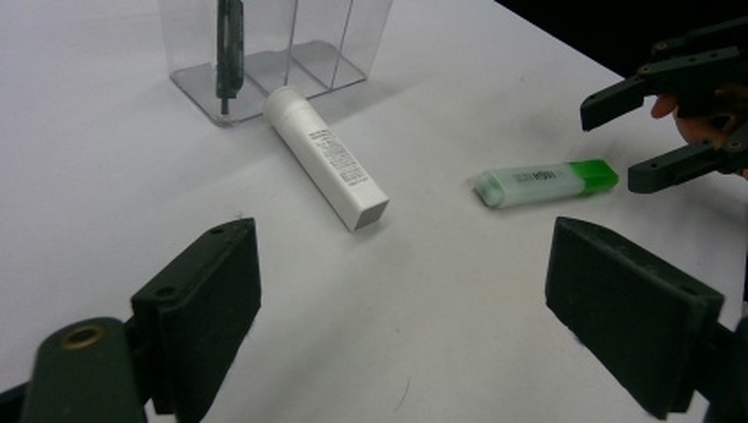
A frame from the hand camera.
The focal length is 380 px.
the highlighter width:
2.4 centimeters.
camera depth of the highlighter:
24.3 centimeters.
